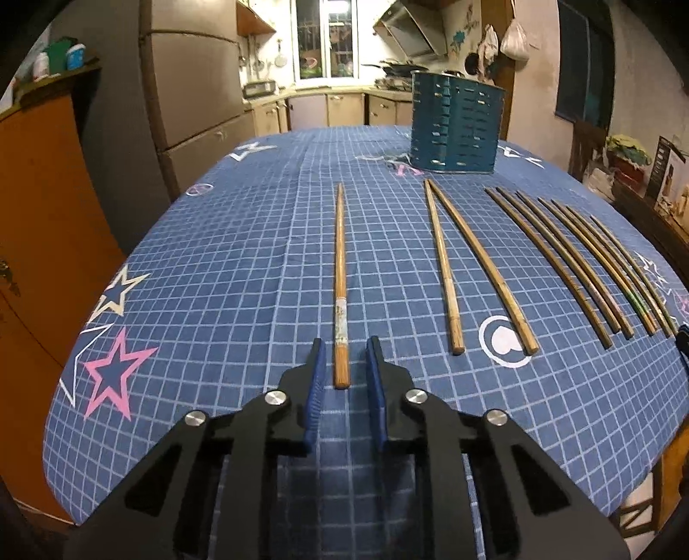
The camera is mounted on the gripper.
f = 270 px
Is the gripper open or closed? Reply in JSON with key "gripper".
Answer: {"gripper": "open"}
Guess how far the spot at pixel (x=457, y=125) is from the lens.
Answer: Approx. 0.27 m.
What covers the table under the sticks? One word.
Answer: Tablecloth
Estimate how far from the lens the single wooden chopstick at pixel (x=340, y=280) is.
Answer: Approx. 0.17 m.
How far is the blue checked tablecloth at pixel (x=215, y=259) to the single wooden chopstick at pixel (x=340, y=280)?
Answer: Approx. 0.11 m.
Which has the larger distance to the camera, the blue checked tablecloth at pixel (x=215, y=259) or point (x=210, y=413)?
Answer: The blue checked tablecloth at pixel (x=215, y=259).
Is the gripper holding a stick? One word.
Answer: No
